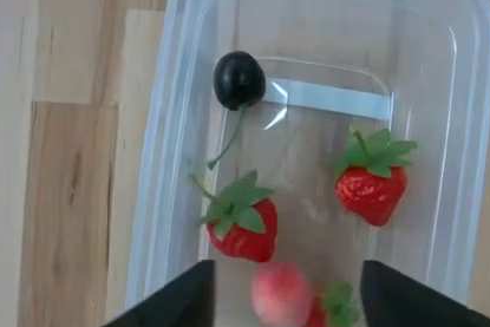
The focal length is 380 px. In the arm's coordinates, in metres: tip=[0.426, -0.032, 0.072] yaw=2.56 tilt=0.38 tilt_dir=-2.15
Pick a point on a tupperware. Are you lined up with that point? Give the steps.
Tupperware: pixel (471, 175)
Going straight down, the gripper lands at: (283, 258)
Gap right in the image ~ 0.068 m
Gap up in the image ~ 0.034 m
Image right, in the arm's axes = (cos(yaw), sin(yaw)) = (cos(2.56), sin(2.56)) = (-0.836, 0.549)
Image up, in the arm's axes = (-sin(yaw), cos(yaw)) = (-0.549, -0.836)
Move = gap right * image right + gap up * image up = 0.068 * (-0.836, 0.549) + 0.034 * (-0.549, -0.836) = (-0.076, 0.009) m
Target = tip + move = (0.426, -0.032) + (-0.076, 0.009) = (0.350, -0.023) m
Length of the move = sqrt((-0.076)**2 + 0.009**2) = 0.077 m
Lined up (within 0.02 m)? 0.077 >= 0.02, so no
